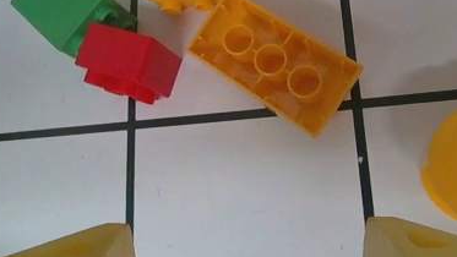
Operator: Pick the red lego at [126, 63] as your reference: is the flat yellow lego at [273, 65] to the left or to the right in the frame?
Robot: right
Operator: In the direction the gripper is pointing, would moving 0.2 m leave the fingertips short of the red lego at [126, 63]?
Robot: no
